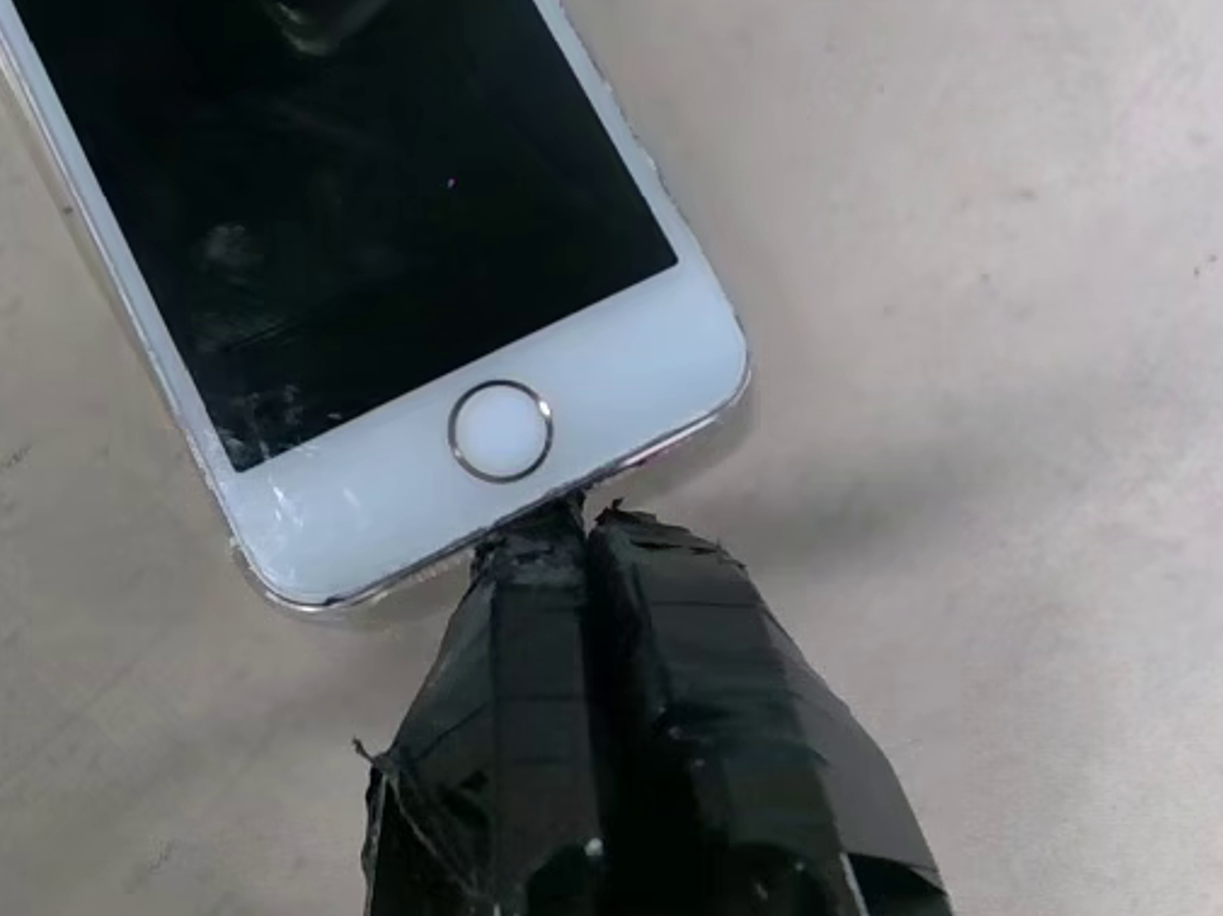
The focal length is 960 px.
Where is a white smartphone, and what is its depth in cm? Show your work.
Pixel: (417, 296)
Edge pixels: (98, 265), (567, 24)
Apparent size = sqrt((567 - 98)^2 + (265 - 24)^2) = 527 px
True size: about 5.6 cm
Depth = focal length * true size / apparent size = 960 * 5.6 / 527 = 10.2 cm
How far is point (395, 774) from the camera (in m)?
0.06
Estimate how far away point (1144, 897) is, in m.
0.11
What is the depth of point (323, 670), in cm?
10.1
